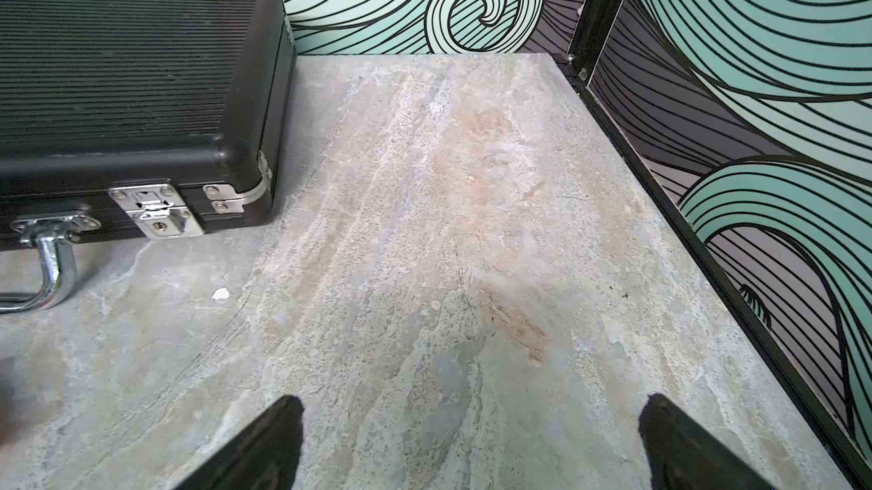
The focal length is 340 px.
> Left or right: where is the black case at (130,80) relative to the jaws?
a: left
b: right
a
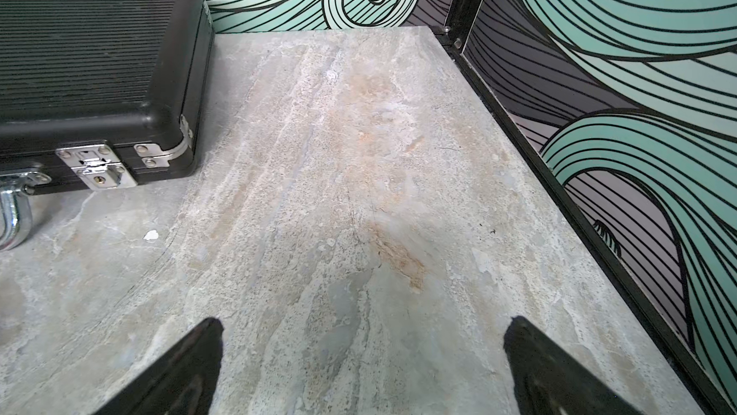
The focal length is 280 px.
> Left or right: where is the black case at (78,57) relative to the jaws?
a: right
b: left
b
